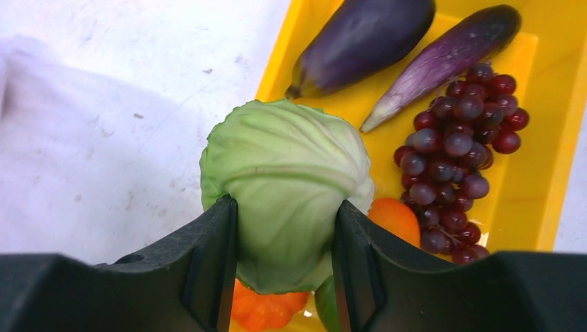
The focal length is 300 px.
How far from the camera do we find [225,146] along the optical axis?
134 millimetres

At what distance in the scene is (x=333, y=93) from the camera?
1.014 feet

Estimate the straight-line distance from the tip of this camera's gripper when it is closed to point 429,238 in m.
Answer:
0.159

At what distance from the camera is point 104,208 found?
32.0 centimetres

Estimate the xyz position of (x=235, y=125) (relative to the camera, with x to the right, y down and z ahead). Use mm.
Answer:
(-25, -18, 136)

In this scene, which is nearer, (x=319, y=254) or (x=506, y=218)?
(x=319, y=254)

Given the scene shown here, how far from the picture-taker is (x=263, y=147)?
0.417ft

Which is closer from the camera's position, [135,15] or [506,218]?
[506,218]

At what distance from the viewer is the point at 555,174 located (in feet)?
0.717

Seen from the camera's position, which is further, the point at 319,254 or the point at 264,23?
the point at 264,23

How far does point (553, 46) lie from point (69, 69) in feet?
1.665

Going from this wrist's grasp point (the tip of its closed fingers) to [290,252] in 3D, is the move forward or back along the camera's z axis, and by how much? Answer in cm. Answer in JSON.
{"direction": "back", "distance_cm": 2.5}

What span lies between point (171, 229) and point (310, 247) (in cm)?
22.7

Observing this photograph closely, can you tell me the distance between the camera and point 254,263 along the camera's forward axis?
129 millimetres

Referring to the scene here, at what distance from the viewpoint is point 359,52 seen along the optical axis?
257mm

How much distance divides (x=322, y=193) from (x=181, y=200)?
0.228 metres

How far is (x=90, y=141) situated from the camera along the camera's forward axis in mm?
334

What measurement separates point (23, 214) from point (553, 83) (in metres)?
0.540

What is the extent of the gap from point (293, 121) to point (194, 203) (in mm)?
210

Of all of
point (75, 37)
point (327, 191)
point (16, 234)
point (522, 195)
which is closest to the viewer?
point (327, 191)

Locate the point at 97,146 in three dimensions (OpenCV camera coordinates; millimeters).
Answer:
(-216, -21, 332)

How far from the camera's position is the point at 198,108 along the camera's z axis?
32.6 cm

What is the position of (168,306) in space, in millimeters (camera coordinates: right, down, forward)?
(-24, 28, 59)

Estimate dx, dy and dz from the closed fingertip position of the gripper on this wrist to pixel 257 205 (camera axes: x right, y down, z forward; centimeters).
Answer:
(-1.1, -0.2, -2.6)

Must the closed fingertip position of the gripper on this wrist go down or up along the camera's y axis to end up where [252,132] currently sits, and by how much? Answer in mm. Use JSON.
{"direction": "up", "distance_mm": 33}

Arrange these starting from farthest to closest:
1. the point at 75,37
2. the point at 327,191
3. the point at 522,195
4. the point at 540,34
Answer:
the point at 75,37, the point at 540,34, the point at 522,195, the point at 327,191

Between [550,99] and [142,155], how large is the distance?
38.9cm
